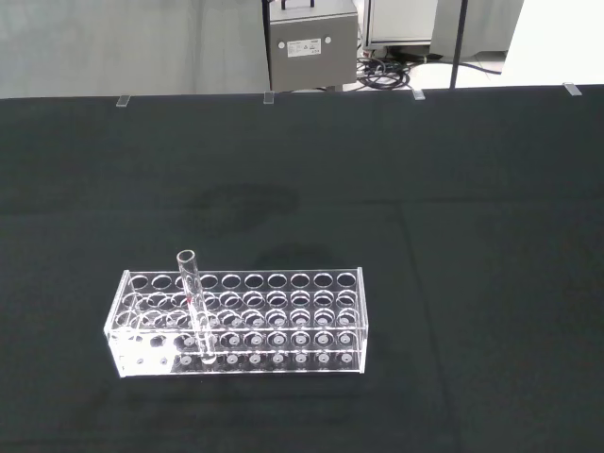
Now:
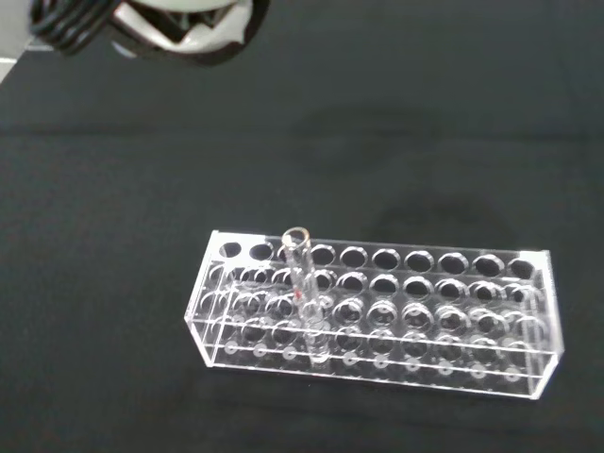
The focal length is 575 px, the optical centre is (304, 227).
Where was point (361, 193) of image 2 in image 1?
[240, 246]
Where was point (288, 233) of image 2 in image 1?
[179, 255]
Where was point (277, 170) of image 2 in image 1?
[174, 234]
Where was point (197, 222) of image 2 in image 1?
[111, 275]
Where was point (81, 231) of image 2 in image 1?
[10, 289]
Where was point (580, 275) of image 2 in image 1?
[394, 289]
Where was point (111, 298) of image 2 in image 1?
[39, 336]
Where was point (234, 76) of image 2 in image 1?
[136, 167]
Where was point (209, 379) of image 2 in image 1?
[122, 388]
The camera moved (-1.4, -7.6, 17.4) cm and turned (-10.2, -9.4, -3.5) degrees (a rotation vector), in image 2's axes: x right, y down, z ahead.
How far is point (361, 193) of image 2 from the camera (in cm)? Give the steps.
Same point in image 1: (240, 246)
Lens distortion: small
Without the rotation = (240, 246) rotated by (10.2, 9.4, 3.5) degrees = (337, 142)
Shift in y = 142 − 193 = -51 px
Pixels from centre = 142 − 227 = -85 px
Depth = (focal length × move down − pixels from centre × move ahead) / shift = (575 × (-7.6) − (-85) × 17.4) / (-51) = (-4370 − (-1479)) / (-51) = -2891 / (-51) = 56.7 cm
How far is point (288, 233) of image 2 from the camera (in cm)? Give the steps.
Same point in image 1: (179, 255)
Lens distortion: small
Without the rotation = (179, 255) rotated by (10.2, 9.4, 3.5) degrees = (276, 148)
Shift in y = 148 − 233 = -85 px
Pixels from centre = 148 − 227 = -79 px
Depth = (focal length × move down − pixels from centre × move ahead) / shift = (575 × (-7.6) − (-79) × 17.4) / (-85) = (-4370 − (-1374.6)) / (-85) = -2995.4 / (-85) = 35.2 cm
